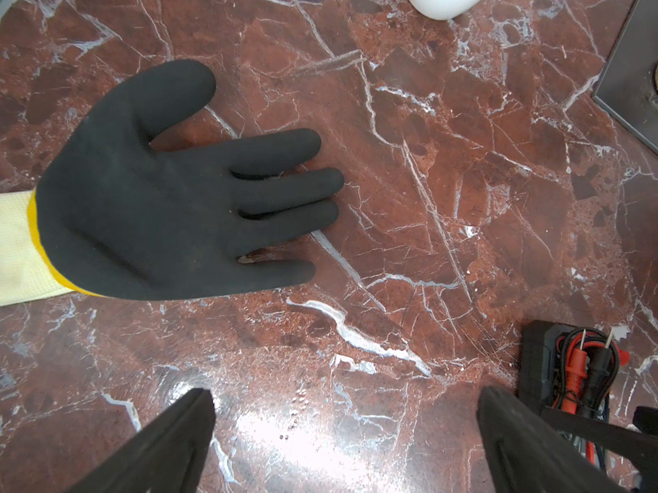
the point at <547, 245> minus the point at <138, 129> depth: 7.2 cm
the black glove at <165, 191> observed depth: 17.1 cm
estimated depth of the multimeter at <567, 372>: 19.0 cm
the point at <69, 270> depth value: 16.6 cm
